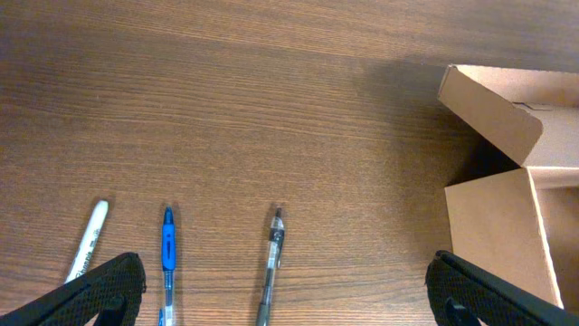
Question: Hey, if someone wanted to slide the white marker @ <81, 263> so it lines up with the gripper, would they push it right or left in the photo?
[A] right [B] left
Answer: [A]

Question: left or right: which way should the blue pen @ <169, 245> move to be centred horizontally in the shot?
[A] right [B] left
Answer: [A]

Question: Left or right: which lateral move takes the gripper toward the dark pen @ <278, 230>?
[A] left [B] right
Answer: [A]

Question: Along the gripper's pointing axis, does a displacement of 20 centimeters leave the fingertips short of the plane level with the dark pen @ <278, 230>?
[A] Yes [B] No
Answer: [B]

